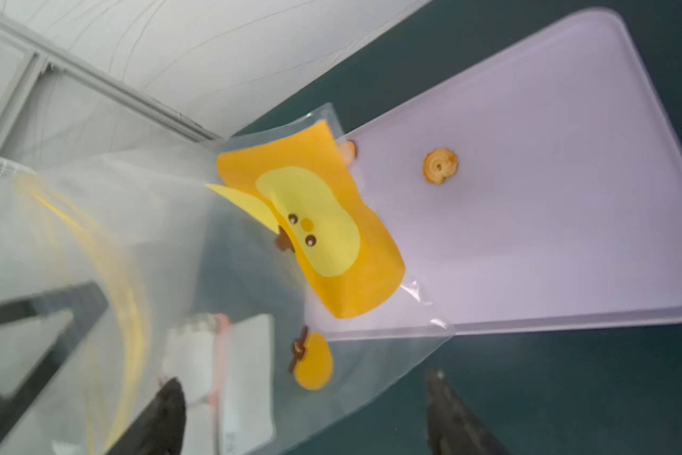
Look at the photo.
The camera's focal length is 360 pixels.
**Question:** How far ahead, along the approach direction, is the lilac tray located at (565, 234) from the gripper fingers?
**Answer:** The lilac tray located at (565, 234) is 19 cm ahead.

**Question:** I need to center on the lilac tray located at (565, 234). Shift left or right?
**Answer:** The answer is right.

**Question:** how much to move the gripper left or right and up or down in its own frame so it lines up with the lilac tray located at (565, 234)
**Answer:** To center the lilac tray located at (565, 234) on the tool axis, the gripper moves 21 cm to the right and 7 cm down.

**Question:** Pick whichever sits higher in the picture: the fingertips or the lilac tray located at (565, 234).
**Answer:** The lilac tray located at (565, 234) is higher in the picture.

